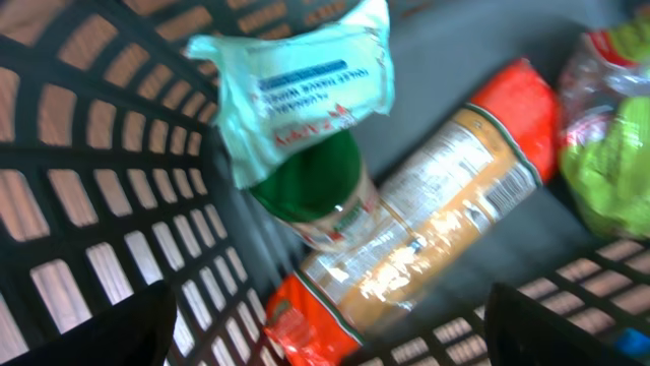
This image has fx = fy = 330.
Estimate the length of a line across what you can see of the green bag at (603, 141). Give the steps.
Physical size ≈ 14.9 cm
Opposite edges: (603, 29), (603, 235)
Size in the image = 235 - 29 = 206 px
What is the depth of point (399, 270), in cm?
23.9
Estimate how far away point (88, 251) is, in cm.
12.3
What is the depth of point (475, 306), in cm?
26.4
